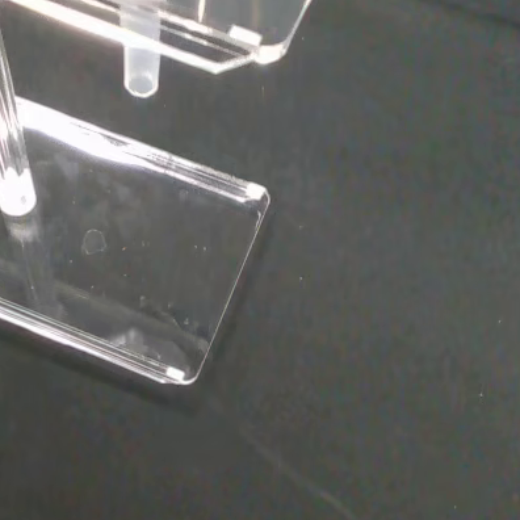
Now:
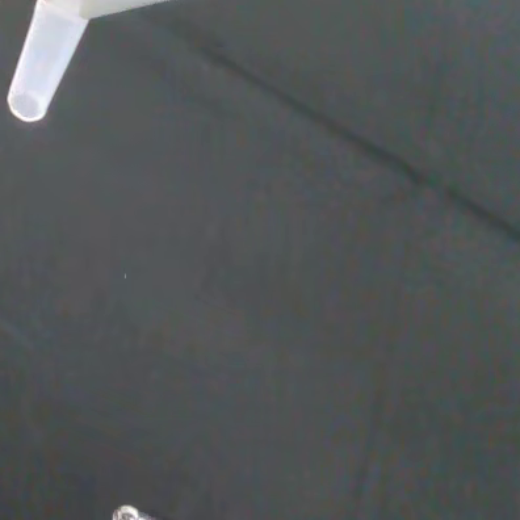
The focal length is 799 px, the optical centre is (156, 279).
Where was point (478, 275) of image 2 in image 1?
out of view
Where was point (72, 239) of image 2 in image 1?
[401, 330]
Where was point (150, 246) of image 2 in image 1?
[514, 321]
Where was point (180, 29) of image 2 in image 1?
[501, 3]
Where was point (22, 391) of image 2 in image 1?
out of view
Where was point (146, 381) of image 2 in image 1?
out of view
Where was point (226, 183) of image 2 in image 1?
out of view
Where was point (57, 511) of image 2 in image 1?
out of view
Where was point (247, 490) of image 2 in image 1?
out of view
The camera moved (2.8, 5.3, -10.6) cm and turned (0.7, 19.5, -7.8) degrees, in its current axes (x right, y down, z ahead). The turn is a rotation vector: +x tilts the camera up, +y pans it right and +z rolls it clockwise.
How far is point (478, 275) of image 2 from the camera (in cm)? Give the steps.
In image 1: out of view, so can't triangulate
Depth ≈ 57.2 cm
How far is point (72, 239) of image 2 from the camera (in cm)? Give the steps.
In image 1: (401, 330)
Lens distortion: small
With the camera's turn undone = (401, 330) rotated by (-0.7, -19.5, 7.8) degrees = (113, 351)
Disparity in y = 351 - 239 = 112 px
Pixels from centre = 351 - 279 = 72 px
Depth = (focal length * move down - pixels from centre * move ahead) / disparity = (799 * 5.3 - 72 * (-10.6)) / 112 = (4234.7 - (-763.2)) / 112 = 4997.9 / 112 = 44.6 cm
